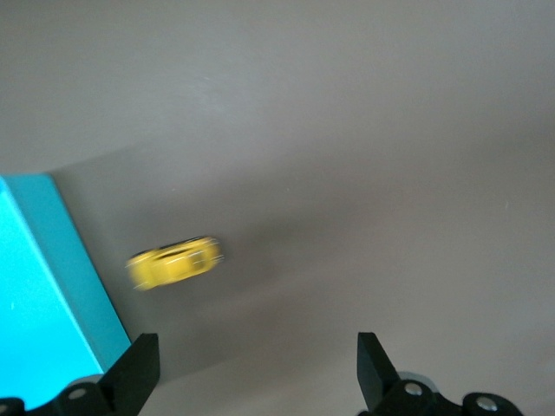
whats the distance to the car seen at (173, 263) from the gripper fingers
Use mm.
It measures 266 mm.

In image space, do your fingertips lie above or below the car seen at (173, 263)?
In the camera image, the fingertips are below the car seen at (173, 263).

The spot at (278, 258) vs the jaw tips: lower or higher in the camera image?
In the camera image, the spot at (278, 258) appears higher than the jaw tips.

